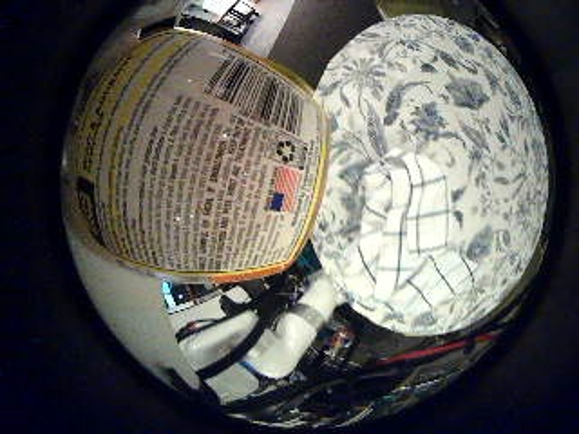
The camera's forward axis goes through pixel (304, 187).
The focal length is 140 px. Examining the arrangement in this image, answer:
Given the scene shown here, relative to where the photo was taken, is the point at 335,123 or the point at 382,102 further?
the point at 335,123

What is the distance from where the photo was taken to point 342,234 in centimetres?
28.5

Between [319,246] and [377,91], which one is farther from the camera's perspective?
[319,246]

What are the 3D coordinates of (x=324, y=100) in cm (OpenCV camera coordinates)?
(3.9, -19.6, 30.0)

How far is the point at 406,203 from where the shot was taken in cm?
17.1

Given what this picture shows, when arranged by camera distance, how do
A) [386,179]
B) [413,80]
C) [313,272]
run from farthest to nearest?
[313,272] > [413,80] > [386,179]

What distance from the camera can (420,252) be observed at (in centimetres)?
15.7

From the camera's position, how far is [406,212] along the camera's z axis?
178mm

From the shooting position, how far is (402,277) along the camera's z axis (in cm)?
14.9

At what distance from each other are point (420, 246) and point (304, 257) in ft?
1.164

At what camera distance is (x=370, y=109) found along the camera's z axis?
0.246 meters

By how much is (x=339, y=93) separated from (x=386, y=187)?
244 millimetres

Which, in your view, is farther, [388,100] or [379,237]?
[388,100]

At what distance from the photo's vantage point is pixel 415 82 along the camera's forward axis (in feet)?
0.625

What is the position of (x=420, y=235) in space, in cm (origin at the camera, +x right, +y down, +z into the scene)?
(17.7, 8.7, 16.6)

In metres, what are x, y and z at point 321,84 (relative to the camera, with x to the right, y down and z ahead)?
(0.032, -0.249, 0.303)

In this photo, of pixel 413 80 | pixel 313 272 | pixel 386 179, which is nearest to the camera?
pixel 386 179

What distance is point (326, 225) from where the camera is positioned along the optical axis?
30.6 cm

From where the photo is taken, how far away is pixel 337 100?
0.283 metres

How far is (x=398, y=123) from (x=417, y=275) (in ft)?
0.890

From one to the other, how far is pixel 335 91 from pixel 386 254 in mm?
349

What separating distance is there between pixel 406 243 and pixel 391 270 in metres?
0.048

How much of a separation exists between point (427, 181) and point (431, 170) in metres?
0.022
